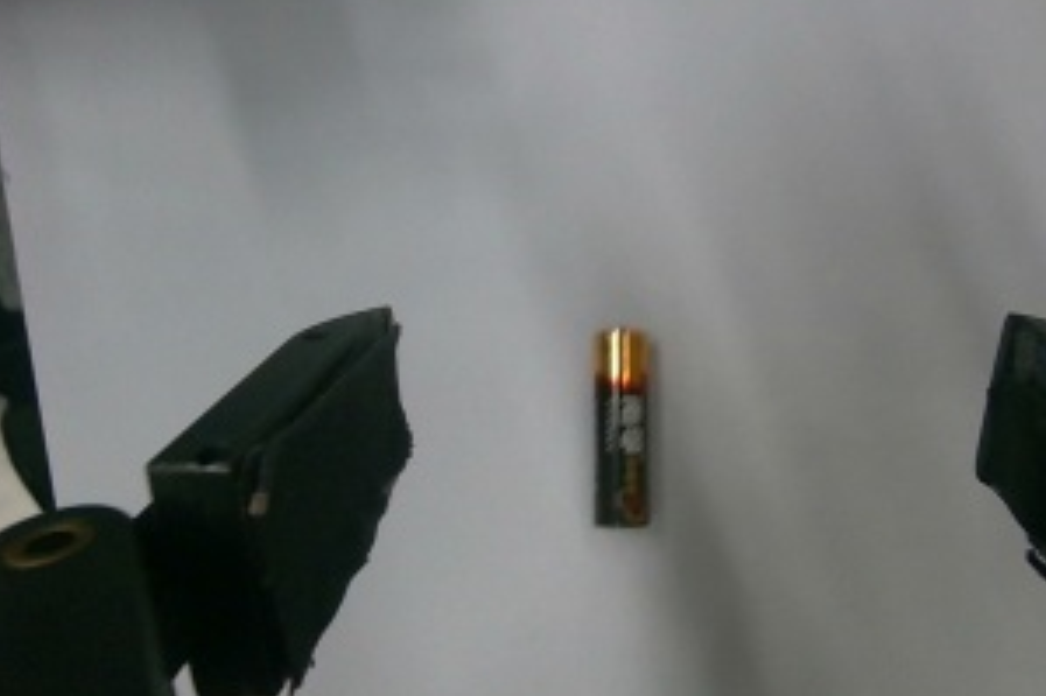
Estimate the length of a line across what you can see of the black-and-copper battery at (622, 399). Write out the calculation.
True span ≈ 4.9 cm
Edges: (622, 330), (622, 526)
Apparent span = 526 − 330 = 196 px
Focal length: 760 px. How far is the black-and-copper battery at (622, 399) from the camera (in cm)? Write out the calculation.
Distance = focal length × true span ÷ apparent span = 760 × 4.9 ÷ 196 = 19.0 cm
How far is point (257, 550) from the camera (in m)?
0.07
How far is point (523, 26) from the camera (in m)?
0.23
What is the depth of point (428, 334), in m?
0.21
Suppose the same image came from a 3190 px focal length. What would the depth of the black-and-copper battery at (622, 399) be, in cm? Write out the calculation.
Distance = focal length × true span ÷ apparent span = 3190 × 4.9 ÷ 196 = 79.8 cm
